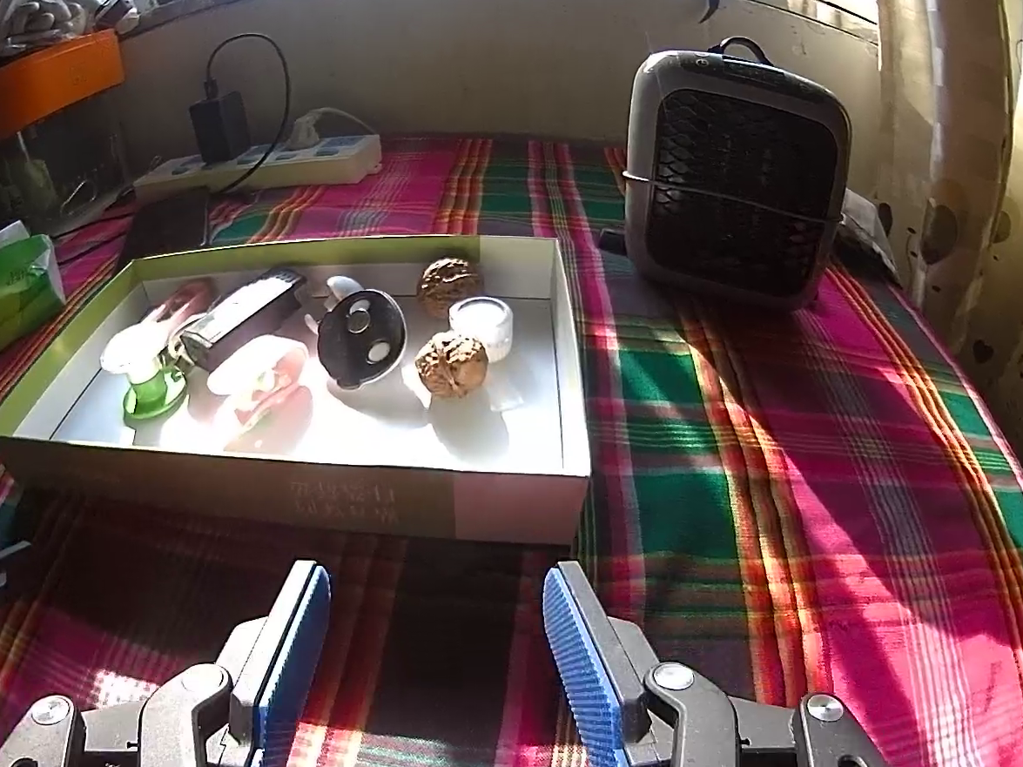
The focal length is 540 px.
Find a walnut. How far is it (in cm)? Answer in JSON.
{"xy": [452, 364], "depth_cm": 19.9}
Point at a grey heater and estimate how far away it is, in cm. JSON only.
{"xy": [737, 148], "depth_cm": 19.8}
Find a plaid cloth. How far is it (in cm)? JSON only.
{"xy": [810, 506], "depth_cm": 16.6}
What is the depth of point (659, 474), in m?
0.184
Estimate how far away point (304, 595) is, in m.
0.102
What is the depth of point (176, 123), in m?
0.524
